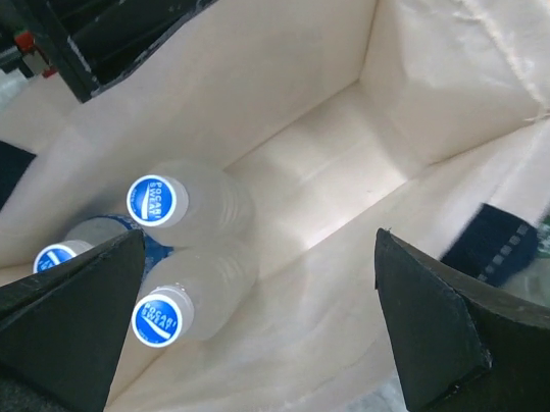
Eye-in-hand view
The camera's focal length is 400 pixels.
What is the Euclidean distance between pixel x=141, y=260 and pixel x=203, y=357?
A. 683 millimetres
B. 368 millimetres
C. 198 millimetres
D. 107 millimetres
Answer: C
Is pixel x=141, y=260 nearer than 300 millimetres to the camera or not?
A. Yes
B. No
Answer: A
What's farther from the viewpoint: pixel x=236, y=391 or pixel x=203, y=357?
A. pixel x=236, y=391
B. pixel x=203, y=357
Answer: B
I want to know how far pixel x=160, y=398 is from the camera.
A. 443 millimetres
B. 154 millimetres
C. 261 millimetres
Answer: C
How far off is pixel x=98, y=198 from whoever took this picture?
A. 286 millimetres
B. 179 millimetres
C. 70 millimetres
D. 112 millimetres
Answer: A
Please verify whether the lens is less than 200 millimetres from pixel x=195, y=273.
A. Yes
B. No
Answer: B
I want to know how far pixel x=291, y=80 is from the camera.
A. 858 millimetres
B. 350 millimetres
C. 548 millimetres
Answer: B
